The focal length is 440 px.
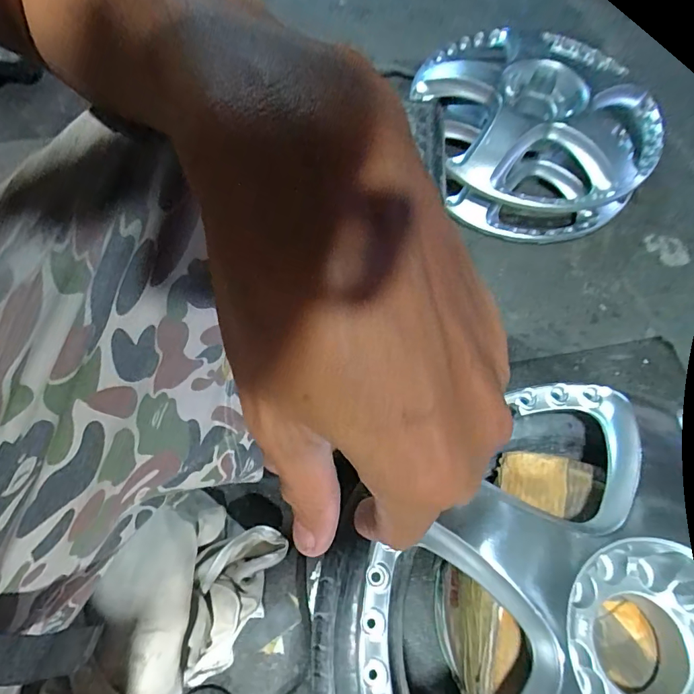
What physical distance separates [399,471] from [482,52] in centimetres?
94.7

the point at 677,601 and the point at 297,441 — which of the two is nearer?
the point at 297,441

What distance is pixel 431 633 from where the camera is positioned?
54.6 cm

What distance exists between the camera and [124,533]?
0.945ft

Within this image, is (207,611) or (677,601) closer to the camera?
(677,601)

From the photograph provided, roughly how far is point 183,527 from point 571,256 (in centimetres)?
73.0

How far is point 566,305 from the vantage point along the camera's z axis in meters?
0.729

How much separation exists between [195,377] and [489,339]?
195 millimetres

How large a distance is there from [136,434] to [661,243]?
2.928 ft

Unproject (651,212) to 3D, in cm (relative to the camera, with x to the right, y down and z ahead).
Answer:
(55.2, -24.4, 79.6)

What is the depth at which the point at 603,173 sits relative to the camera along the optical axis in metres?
0.816

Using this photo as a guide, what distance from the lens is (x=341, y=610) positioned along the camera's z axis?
1.369ft

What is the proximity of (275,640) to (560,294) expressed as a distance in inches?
26.07

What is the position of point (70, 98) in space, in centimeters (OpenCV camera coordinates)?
(-58.3, -52.5, 92.7)

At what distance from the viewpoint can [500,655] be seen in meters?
0.370

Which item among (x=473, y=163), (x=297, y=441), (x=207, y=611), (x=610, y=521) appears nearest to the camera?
(x=297, y=441)

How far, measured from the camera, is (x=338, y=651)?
0.403m

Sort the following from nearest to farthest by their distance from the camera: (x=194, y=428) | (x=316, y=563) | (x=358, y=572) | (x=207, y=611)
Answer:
(x=194, y=428), (x=358, y=572), (x=207, y=611), (x=316, y=563)

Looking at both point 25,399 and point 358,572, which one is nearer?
point 25,399

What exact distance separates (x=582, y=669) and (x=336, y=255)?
421 millimetres

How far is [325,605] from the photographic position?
429 mm

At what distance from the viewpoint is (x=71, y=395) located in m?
0.204

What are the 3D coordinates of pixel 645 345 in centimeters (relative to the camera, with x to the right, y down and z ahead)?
(47.6, -0.2, 70.0)
